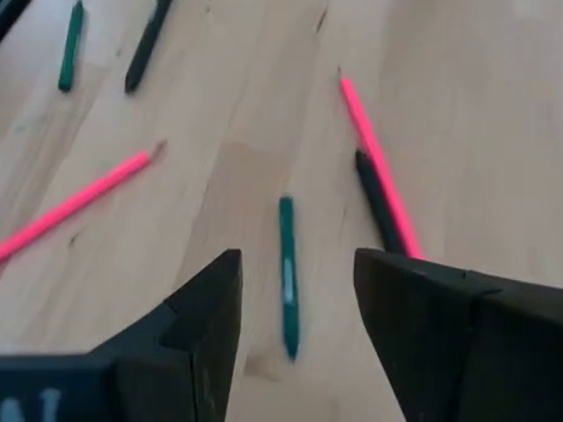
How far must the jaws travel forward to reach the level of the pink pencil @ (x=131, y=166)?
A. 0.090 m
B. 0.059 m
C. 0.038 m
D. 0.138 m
D. 0.138 m
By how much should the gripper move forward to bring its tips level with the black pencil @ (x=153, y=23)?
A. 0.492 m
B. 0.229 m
B. 0.229 m
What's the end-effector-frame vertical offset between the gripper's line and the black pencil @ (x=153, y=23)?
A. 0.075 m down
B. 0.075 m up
B. 0.075 m up
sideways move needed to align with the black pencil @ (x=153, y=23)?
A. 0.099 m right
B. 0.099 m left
B. 0.099 m left
